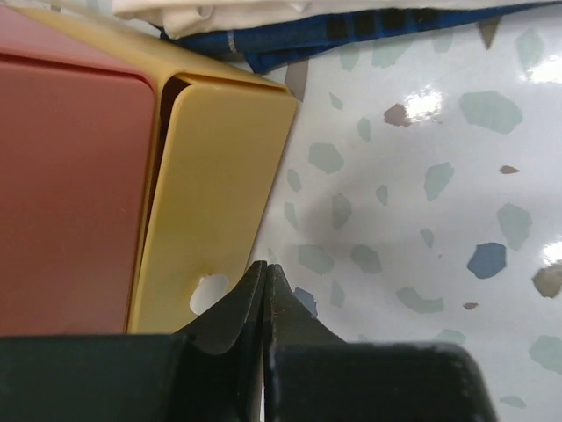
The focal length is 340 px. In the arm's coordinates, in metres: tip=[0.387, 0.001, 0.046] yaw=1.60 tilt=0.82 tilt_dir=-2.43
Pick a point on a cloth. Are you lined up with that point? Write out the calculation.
Cloth: at (268, 47)
Where the gripper would land if lowered vertically: (304, 250)
Error right in the picture ~ -0.009 m
Error up in the picture ~ 0.092 m
Picture right, in the arm's axes = (cos(yaw), sin(yaw)) = (cos(1.60), sin(1.60)) = (-0.029, 1.000)
Picture up, in the arm's axes = (-sin(yaw), cos(yaw)) = (-1.000, -0.029)
Move = error right * picture right + error up * picture up = -0.009 * (-0.029, 1.000) + 0.092 * (-1.000, -0.029) = (-0.092, -0.012) m
Goal = tip + move = (0.387, 0.001) + (-0.092, -0.012) = (0.295, -0.011) m
Distance to move = sqrt((-0.092)**2 + (-0.012)**2) = 0.093 m
Lined up (within 0.02 m)? 0.093 >= 0.02, so no
